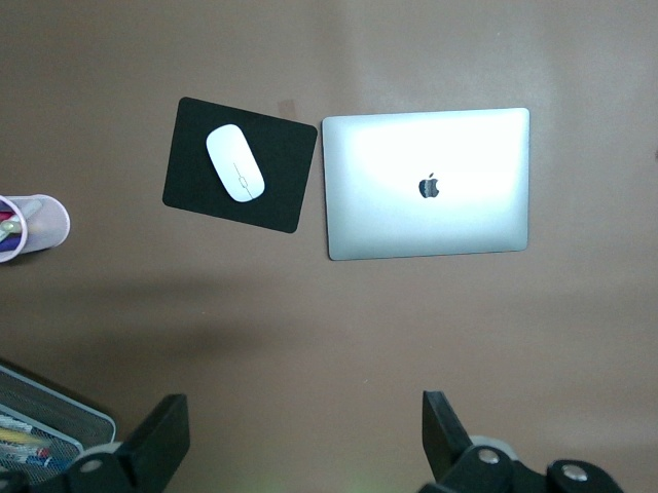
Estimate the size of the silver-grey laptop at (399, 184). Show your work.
Real span ≈ 30.0 cm
Edges: (326, 188), (527, 179)
Span in pixels = √((527 - 326)² + (188 - 179)²) = 201 px
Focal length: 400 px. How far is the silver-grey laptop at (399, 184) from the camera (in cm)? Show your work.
Depth = focal length × real span / span in pixels = 400 × 30.0 / 201 = 59.7 cm
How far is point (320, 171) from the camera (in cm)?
59.2
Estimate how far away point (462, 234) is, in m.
0.600
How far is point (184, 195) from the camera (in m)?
0.595
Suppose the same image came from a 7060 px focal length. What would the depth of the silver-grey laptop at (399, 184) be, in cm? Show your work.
Depth = focal length × real span / span in pixels = 7060 × 30.0 / 201 = 1053.7 cm
